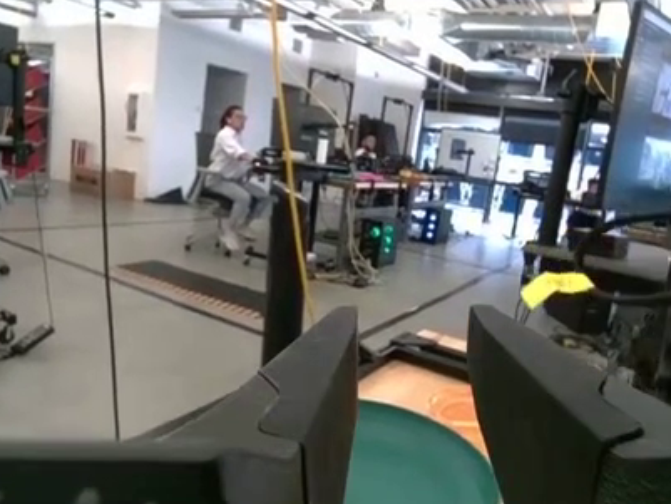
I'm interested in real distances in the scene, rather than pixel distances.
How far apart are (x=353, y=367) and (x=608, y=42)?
5.88 metres

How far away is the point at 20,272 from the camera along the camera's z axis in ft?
13.63

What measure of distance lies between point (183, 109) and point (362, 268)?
3197 millimetres

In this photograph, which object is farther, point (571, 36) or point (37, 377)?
point (571, 36)

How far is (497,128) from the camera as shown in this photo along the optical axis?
564.9 centimetres

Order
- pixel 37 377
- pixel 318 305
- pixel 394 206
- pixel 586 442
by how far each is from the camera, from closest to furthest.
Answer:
pixel 586 442
pixel 37 377
pixel 318 305
pixel 394 206

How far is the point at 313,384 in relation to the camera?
0.07 meters

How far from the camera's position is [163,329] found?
3457 mm

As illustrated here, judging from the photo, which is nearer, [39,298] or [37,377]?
[37,377]

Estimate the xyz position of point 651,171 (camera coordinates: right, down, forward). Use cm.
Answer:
(74.8, -19.0, 123.1)

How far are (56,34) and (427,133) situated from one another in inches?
171.63

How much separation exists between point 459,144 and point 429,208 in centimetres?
83.2

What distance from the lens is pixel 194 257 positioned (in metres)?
5.19

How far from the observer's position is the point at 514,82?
5.73 metres

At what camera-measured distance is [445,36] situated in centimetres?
567.9

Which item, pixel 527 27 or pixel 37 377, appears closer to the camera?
pixel 37 377

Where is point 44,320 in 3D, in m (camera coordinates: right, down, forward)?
(-1.733, 0.409, 3.320)

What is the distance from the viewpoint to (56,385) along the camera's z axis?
2.61 metres

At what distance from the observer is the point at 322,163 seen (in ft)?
17.12

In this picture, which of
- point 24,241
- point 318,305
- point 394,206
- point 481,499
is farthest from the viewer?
point 394,206

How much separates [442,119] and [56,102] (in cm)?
448.0

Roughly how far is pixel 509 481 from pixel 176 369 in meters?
3.05

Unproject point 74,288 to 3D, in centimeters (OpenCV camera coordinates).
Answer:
(-186.2, 26.2, 397.3)
